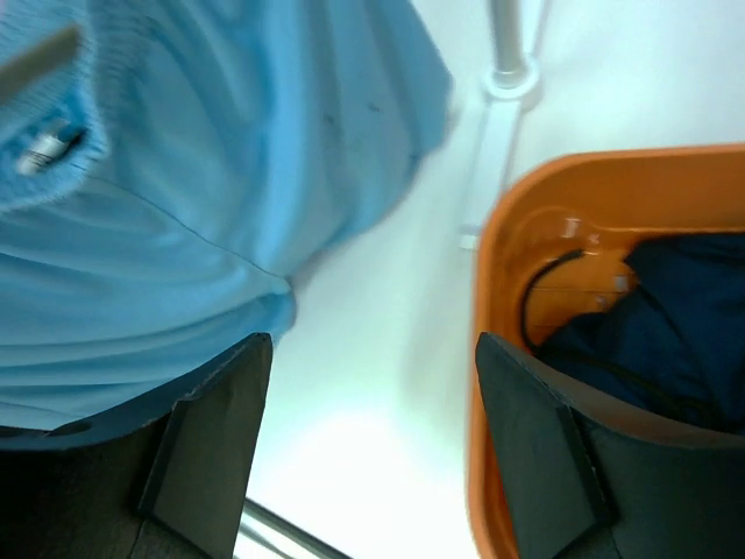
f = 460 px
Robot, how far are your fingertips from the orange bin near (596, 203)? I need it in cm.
Close to 24.7 cm.

